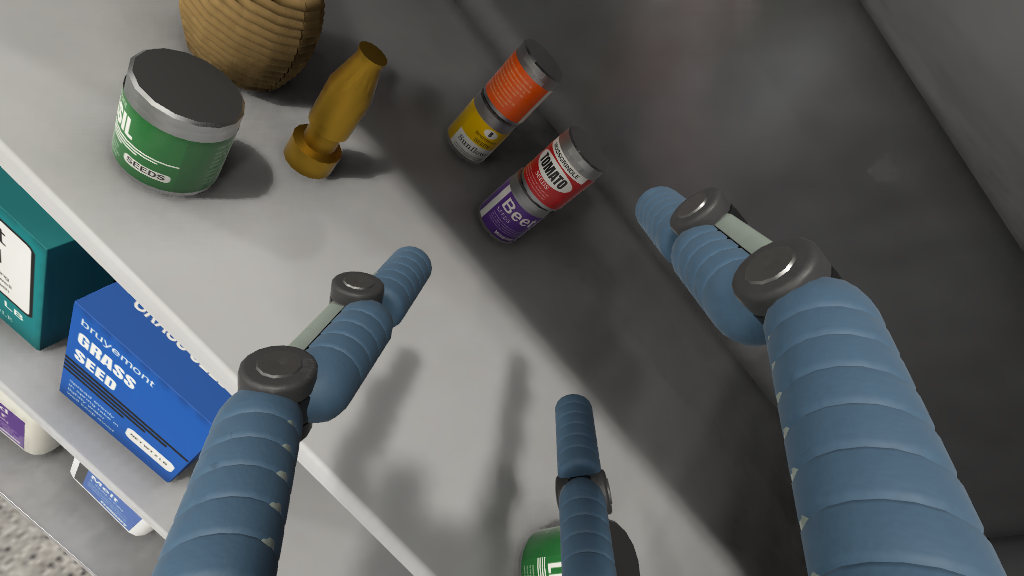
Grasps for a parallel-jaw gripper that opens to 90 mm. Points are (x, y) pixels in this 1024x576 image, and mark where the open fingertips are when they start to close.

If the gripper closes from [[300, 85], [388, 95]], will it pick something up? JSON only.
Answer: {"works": true}

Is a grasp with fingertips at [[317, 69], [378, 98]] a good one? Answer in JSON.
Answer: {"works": true}

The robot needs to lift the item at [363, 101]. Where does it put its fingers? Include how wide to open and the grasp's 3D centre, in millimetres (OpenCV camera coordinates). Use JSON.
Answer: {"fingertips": [[309, 65], [383, 118]], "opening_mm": 50, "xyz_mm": [-102, -121, 282]}

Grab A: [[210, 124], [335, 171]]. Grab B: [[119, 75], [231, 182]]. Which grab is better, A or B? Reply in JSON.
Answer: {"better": "B", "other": "finger_hits_object"}

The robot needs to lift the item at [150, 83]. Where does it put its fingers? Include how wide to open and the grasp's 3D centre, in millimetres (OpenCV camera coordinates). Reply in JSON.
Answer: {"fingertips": [[89, 96], [251, 157]], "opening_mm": 71, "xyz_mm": [-176, -84, 239]}

